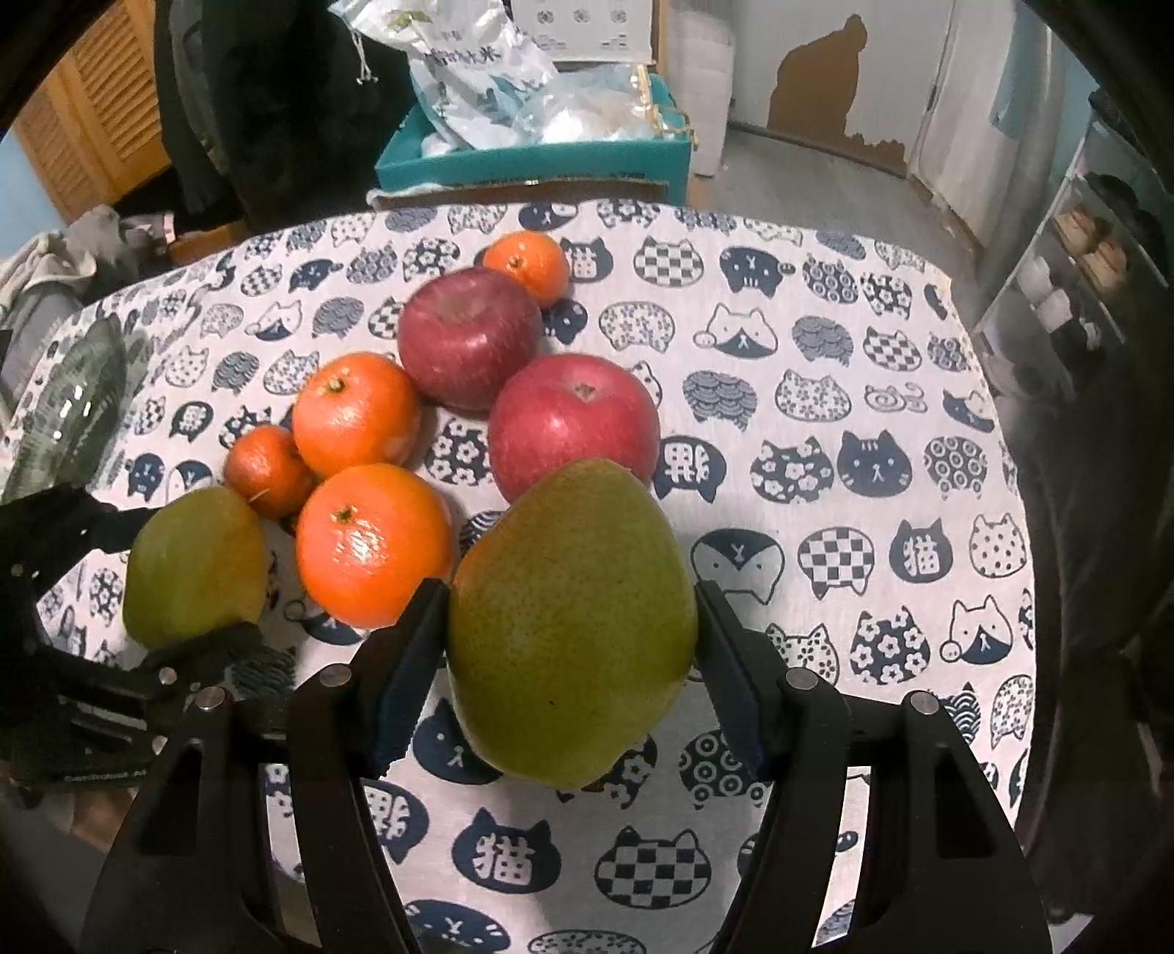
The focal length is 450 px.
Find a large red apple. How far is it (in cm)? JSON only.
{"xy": [564, 409], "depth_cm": 15.7}
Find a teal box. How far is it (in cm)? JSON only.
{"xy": [658, 160], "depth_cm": 38.4}
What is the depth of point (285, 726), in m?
0.061
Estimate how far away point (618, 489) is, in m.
0.102
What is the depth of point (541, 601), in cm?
8.7
